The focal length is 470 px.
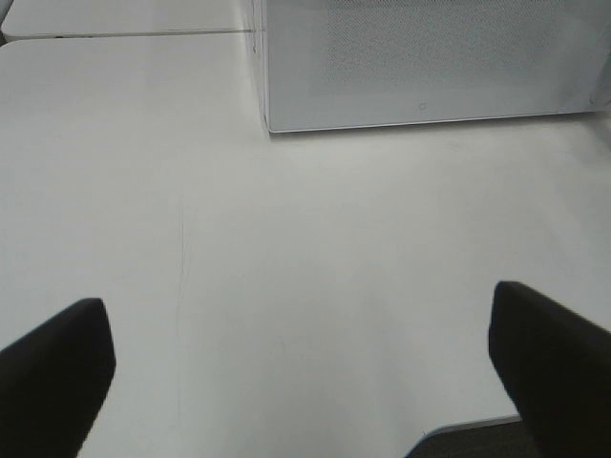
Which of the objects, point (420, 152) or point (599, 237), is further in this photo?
point (420, 152)

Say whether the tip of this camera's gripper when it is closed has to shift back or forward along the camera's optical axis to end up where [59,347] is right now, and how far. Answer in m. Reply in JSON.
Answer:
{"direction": "back", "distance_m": 0.024}

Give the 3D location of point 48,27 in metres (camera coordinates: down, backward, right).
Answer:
(-0.254, -0.667, -0.358)

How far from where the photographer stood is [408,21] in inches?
17.27

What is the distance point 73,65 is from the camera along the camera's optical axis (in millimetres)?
611

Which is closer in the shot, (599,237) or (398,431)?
(398,431)

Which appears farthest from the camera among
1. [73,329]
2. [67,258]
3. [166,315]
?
[67,258]

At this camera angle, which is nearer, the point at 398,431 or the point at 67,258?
the point at 398,431

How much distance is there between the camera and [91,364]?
109mm

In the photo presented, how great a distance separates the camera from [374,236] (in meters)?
0.451

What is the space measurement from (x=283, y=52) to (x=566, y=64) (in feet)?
1.024

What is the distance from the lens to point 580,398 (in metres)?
0.088

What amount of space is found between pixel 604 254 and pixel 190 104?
467 millimetres

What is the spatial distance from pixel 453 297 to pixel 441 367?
6.7 cm

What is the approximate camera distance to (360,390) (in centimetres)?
35.6

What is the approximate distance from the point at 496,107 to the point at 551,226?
15.6cm

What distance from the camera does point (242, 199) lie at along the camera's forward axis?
47.4 cm

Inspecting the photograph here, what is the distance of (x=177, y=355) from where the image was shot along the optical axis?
36.9 cm

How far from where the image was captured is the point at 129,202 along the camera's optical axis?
46.6 centimetres

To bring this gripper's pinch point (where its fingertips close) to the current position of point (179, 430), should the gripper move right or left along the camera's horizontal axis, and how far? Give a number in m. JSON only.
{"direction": "left", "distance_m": 0.088}

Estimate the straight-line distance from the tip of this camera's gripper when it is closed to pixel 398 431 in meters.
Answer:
0.262

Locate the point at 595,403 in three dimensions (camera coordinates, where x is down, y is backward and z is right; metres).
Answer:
(0.034, -0.083, 0.051)

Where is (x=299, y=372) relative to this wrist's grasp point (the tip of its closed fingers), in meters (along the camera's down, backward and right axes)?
(0.095, -0.243, -0.003)

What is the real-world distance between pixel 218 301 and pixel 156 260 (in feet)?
0.238

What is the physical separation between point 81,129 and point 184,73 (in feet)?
0.486

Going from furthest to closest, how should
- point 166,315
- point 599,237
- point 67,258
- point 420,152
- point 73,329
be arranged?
1. point 420,152
2. point 599,237
3. point 67,258
4. point 166,315
5. point 73,329

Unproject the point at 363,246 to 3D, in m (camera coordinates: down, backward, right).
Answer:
(0.036, -0.442, 0.056)
